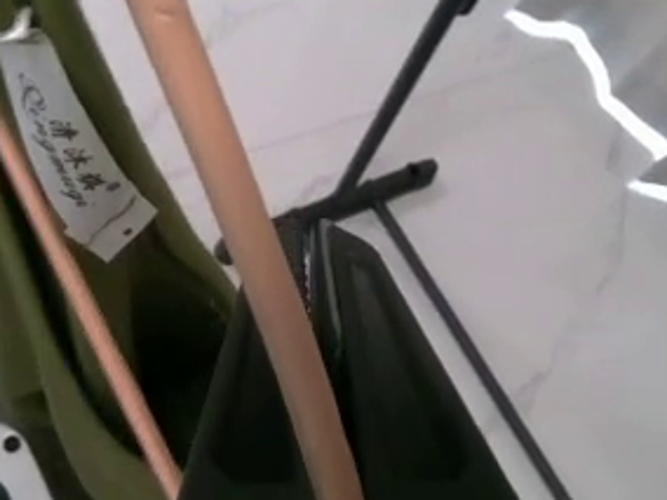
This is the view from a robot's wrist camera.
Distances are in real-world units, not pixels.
Pixel 499,280 lies at a distance from pixel 522,465 of about 1 ft.
Between pixel 607,132 and pixel 578,484, the distance is 2 ft.
Seen from the camera, pixel 499,280 lies at a depth of 4 ft.
In this image, the depth of pixel 578,484 is roughly 4 ft.
The depth of pixel 341,102 is 4 ft.
Pixel 647,22 sits 5 ft from the camera.
Between pixel 607,132 and pixel 522,465, the one more in the foreground is pixel 522,465.
Relative to the camera, pixel 391,55 sits at a depth of 5 ft.
